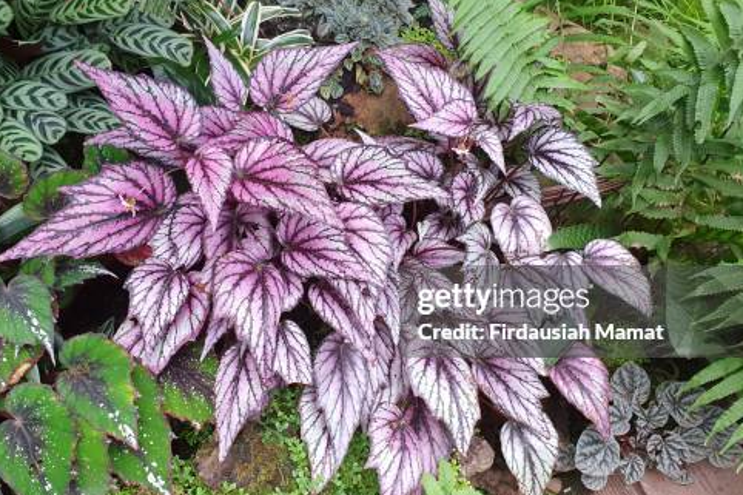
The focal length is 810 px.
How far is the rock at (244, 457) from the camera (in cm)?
66.3
